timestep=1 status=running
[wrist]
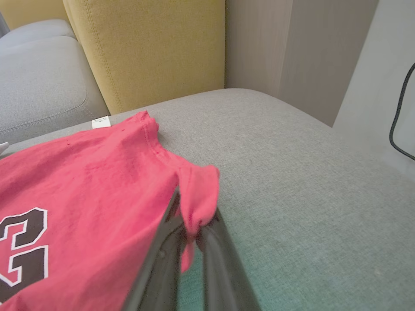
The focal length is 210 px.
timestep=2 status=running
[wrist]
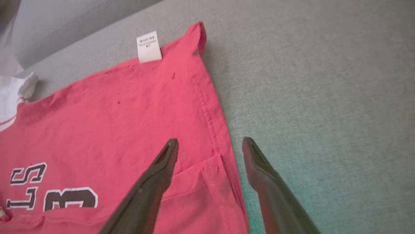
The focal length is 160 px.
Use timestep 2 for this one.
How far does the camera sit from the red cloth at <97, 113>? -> 18.1 centimetres.
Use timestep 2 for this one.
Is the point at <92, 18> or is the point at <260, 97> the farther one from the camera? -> The point at <92, 18>.
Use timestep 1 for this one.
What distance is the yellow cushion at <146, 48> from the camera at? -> 43.9 centimetres.
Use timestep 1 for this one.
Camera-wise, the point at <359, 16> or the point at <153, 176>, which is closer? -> The point at <153, 176>.
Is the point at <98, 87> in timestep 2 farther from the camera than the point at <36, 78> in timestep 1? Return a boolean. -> False
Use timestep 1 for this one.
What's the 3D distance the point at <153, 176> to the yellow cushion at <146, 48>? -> 34.0 centimetres.
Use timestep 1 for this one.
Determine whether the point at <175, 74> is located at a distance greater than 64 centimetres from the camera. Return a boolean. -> False
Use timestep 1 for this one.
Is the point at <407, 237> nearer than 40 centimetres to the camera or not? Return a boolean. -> True
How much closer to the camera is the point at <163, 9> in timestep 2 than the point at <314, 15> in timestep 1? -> 18.2 centimetres.
